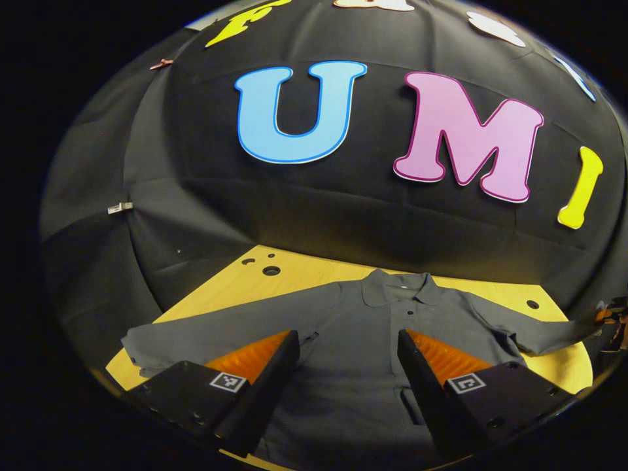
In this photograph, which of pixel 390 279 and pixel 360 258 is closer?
pixel 390 279

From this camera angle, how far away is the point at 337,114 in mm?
389

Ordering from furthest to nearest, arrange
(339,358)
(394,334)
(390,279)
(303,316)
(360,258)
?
(360,258)
(390,279)
(303,316)
(394,334)
(339,358)

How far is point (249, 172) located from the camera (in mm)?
545

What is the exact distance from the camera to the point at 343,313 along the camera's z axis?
433mm

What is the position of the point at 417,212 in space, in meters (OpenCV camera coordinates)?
(0.245, -0.066, 0.456)

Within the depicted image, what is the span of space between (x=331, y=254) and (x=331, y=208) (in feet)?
0.606

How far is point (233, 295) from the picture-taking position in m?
0.489

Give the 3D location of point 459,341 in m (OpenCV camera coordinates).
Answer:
(0.294, 0.257, 0.306)

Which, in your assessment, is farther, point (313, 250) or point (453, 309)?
point (313, 250)

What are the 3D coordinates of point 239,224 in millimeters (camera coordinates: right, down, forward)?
(-262, -45, 695)

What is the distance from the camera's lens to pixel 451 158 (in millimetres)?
349

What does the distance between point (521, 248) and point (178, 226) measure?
114.8cm

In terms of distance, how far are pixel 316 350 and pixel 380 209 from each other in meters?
0.386

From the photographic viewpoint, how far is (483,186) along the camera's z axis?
34.8 centimetres

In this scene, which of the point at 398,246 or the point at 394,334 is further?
the point at 398,246

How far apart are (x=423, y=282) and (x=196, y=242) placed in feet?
2.582

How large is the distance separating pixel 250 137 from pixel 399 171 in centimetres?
38.4

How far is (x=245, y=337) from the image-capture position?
1.168 ft

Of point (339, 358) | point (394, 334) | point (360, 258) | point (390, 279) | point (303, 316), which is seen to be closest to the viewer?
point (339, 358)

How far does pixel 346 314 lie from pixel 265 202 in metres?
0.409

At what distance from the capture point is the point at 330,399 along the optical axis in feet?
0.753

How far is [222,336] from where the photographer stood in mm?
348
